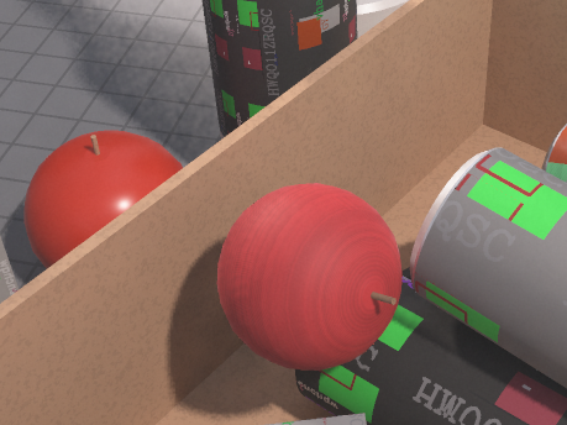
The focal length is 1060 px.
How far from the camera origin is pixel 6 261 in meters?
0.473

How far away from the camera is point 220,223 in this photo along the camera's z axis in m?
0.451

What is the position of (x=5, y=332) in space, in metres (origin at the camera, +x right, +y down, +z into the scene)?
(-0.097, 0.042, 0.377)

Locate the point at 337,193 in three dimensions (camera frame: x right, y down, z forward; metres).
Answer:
(0.020, -0.007, 0.392)

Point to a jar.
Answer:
(489, 423)

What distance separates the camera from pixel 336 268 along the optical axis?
37.2 centimetres

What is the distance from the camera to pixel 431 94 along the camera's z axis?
55.3 cm

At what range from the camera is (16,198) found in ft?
1.975

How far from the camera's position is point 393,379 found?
0.416m

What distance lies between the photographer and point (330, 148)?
496mm

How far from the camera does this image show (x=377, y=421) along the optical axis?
42.4 cm
